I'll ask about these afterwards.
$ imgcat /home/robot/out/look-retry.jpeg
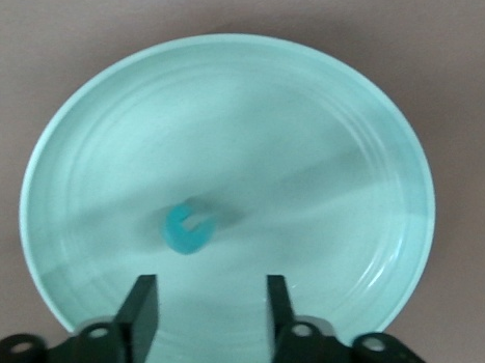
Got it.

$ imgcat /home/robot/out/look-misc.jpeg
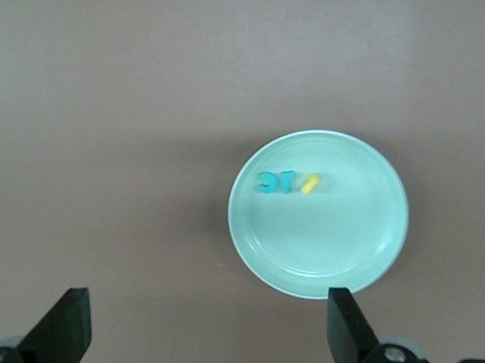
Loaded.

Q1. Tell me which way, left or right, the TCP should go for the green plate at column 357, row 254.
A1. right

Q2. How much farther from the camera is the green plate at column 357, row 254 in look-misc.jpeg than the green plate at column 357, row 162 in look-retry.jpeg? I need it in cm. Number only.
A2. 27.0

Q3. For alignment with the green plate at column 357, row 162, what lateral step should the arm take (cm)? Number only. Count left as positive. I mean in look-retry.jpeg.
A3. -7.0

